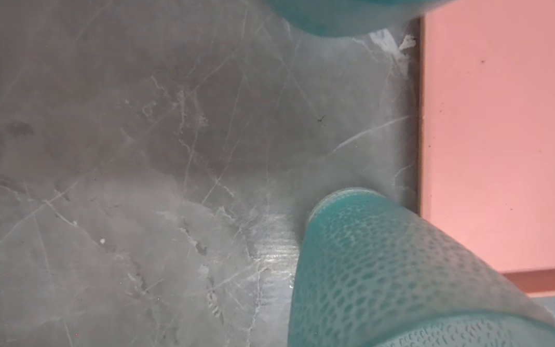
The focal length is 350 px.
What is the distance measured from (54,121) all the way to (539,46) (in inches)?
9.16

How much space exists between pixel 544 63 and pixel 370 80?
0.266ft

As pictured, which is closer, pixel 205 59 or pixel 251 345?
pixel 205 59

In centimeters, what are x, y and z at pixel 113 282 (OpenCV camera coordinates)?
(-9.1, 5.8, 19.4)

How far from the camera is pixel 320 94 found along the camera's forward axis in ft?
0.57

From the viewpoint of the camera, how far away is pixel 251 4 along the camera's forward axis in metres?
0.17

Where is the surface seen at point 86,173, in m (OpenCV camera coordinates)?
(-0.097, 0.001, 0.183)

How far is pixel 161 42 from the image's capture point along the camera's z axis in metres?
0.17

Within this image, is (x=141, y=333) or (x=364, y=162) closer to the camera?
(x=364, y=162)

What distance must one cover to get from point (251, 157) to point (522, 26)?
138mm

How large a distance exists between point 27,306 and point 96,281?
0.04 metres

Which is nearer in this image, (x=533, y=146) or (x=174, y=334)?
(x=533, y=146)

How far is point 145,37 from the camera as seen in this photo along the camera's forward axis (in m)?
0.17

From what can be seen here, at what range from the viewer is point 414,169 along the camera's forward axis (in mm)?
177

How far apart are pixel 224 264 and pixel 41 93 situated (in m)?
0.12

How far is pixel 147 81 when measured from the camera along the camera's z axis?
0.17 metres

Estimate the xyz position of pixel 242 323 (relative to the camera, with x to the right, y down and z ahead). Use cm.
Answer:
(-2.0, 8.2, 19.7)

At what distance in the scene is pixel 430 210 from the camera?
0.18 metres

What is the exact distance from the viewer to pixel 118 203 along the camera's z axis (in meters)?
0.19

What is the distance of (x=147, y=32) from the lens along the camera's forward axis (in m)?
0.17

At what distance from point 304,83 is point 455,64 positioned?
7.1 centimetres
